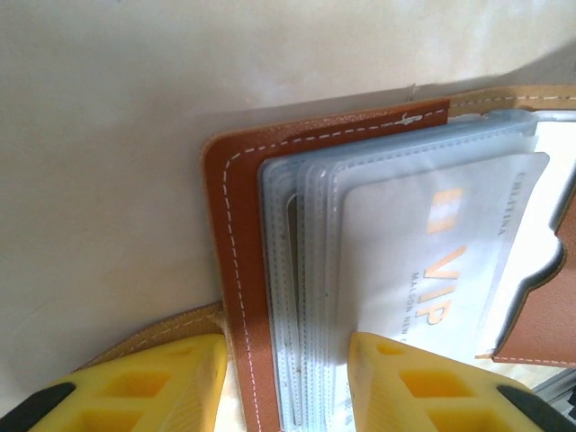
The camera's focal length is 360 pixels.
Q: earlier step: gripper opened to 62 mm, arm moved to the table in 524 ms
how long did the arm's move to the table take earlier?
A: 524 ms
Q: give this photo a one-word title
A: wallet
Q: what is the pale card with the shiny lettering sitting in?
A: it's in a clear plastic sleeve inside the brown holder.
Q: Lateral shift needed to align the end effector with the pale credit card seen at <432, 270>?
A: About 3.5 centimetres to the right.
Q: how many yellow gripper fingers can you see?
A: two
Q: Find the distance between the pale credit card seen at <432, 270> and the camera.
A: I'd say 8.4 centimetres.
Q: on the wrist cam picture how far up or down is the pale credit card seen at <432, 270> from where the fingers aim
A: Around 2.4 centimetres up, I think.
